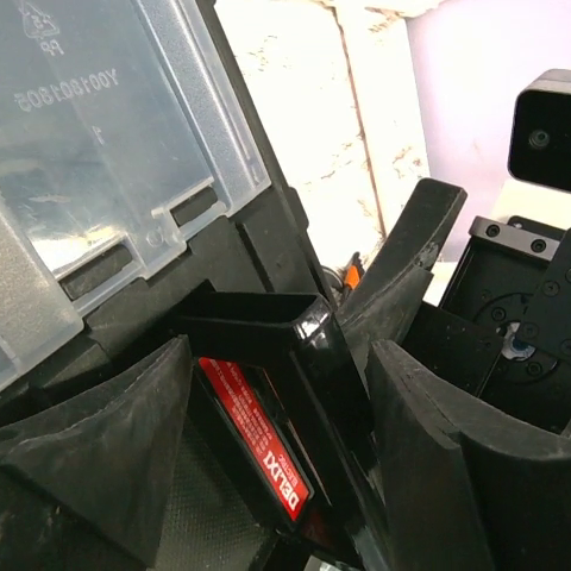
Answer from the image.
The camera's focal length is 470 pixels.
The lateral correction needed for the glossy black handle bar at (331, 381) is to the right.
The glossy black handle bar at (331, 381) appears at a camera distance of 132 mm.
